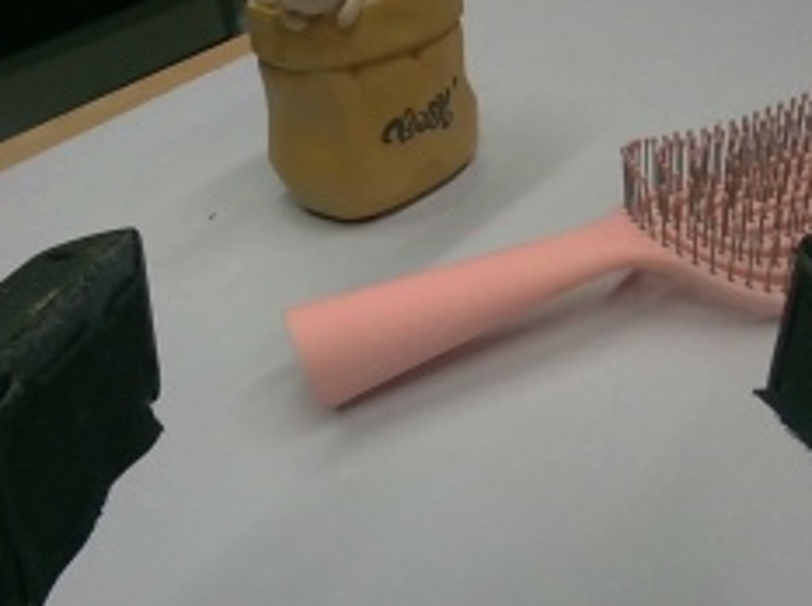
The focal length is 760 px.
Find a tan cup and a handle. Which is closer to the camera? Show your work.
Tan cup: pixel (371, 102), depth ≈ 26.2 cm
Handle: pixel (367, 332), depth ≈ 20.1 cm
Compare the depths: 20.1 < 26.2
Closer to the camera: handle
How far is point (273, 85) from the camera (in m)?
0.275
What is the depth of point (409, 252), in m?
0.270
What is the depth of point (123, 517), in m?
0.195
